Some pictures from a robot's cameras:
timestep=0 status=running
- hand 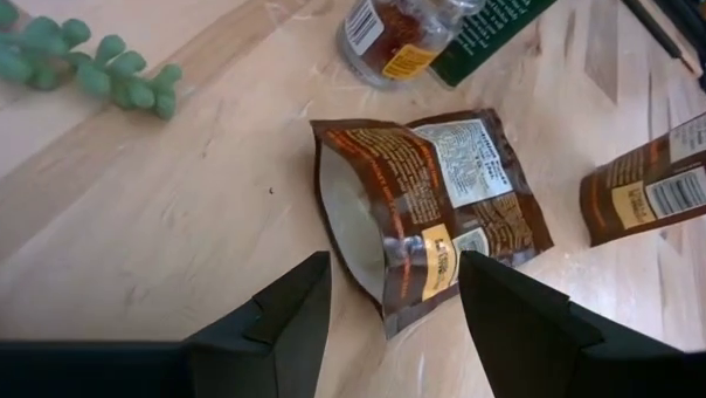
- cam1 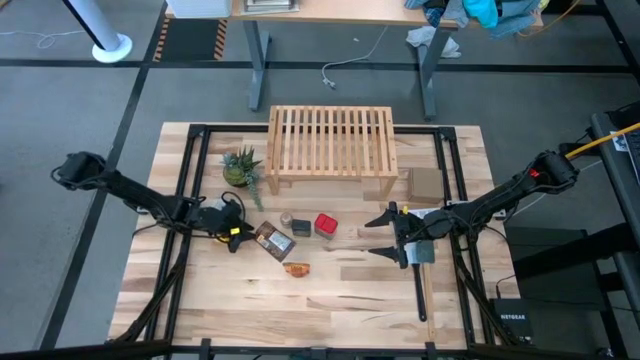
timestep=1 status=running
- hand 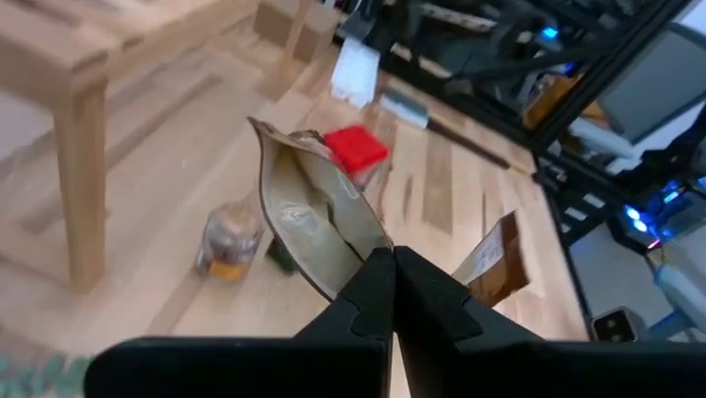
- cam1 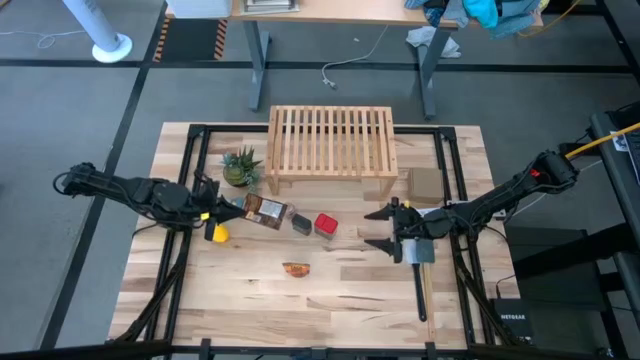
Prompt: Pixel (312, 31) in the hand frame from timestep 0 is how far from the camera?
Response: 16 centimeters

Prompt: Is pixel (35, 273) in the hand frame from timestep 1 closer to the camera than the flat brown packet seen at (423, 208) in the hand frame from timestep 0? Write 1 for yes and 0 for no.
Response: 0

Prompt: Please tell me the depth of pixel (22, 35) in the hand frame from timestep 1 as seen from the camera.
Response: 14 centimeters

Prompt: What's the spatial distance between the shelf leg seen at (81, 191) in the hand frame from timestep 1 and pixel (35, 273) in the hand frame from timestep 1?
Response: 10 centimeters

